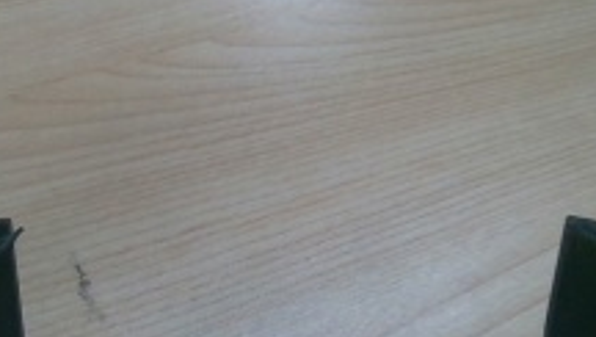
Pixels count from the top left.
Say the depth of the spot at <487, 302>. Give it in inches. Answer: The spot at <487, 302> sits about 6.0 inches away.
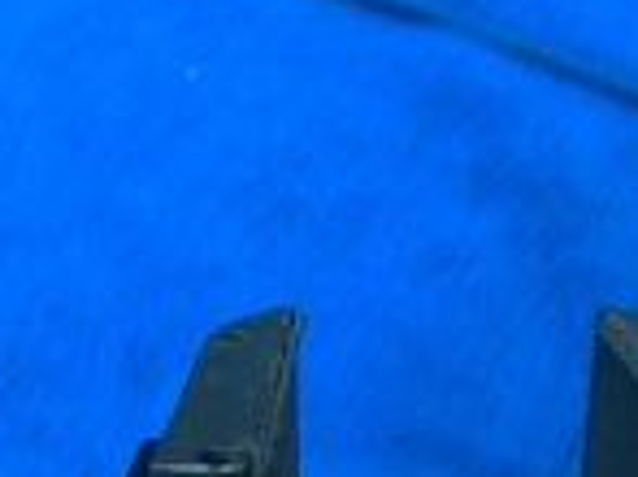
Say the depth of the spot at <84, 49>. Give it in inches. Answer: The spot at <84, 49> sits about 9.1 inches away.
